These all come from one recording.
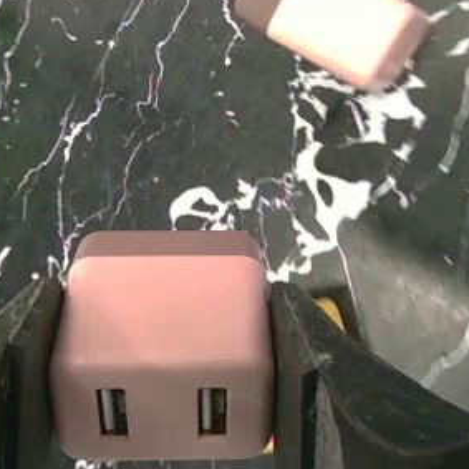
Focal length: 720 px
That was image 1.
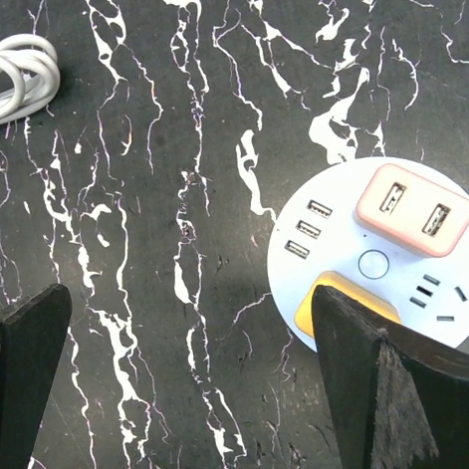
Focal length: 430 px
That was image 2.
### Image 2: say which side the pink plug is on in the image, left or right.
Right.

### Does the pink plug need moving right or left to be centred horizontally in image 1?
Right.

